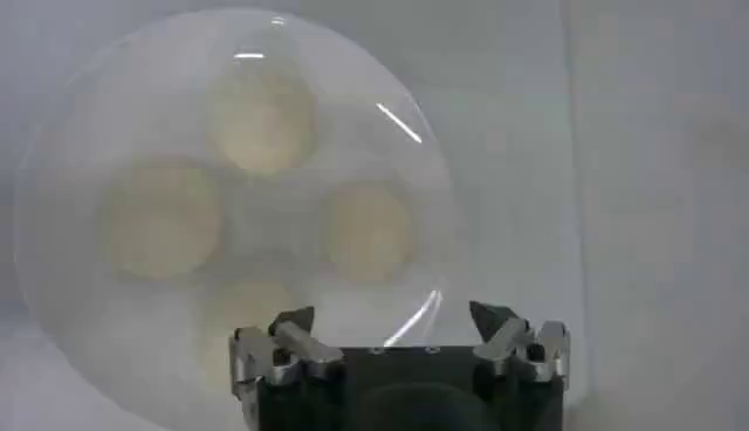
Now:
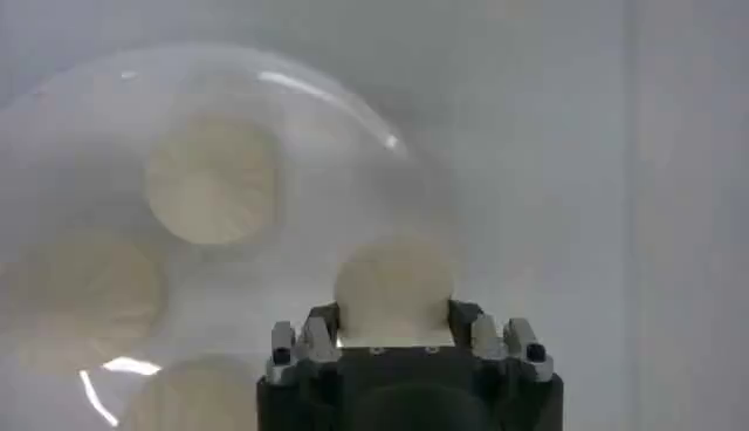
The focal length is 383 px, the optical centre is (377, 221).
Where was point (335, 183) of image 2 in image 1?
[336, 135]
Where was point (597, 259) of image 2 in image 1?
[516, 197]
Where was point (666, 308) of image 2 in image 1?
[562, 232]
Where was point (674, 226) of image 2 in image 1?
[563, 174]
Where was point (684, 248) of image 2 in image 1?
[570, 189]
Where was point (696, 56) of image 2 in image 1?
[568, 58]
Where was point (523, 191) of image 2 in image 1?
[464, 147]
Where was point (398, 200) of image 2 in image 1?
[381, 149]
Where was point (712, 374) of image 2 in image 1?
[591, 272]
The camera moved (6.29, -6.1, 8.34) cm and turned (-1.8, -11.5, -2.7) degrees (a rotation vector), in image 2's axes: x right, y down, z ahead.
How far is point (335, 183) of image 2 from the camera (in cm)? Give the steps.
In image 1: (336, 135)
Lens distortion: small
Corrected for the turn = (336, 135) rotated by (1.8, 11.5, 2.7) degrees = (418, 122)
Shift in x = 418 − 335 = 83 px
Pixels from centre = 418 − 377 = 41 px
Depth = (focal length × move right − pixels from centre × move ahead) ÷ shift = (383 × 6.29 − 41 × 8.34) ÷ 83 = (2409.07 − 341.94) ÷ 83 = 2067.13 ÷ 83 = 24.9 cm
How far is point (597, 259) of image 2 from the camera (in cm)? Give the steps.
In image 1: (516, 197)
Lens distortion: small
Corrected for the turn = (516, 197) rotated by (1.8, 11.5, 2.7) degrees = (613, 191)
Shift in y = 191 − 259 = -68 px
Pixels from centre = 191 − 221 = -30 px
Depth = (focal length × move down − pixels from centre × move ahead) ÷ shift = (383 × (-6.1) − (-30) × 8.34) ÷ (-68) = (-2336.3 − (-250.2)) ÷ (-68) = -2086.1 ÷ (-68) = 30.7 cm
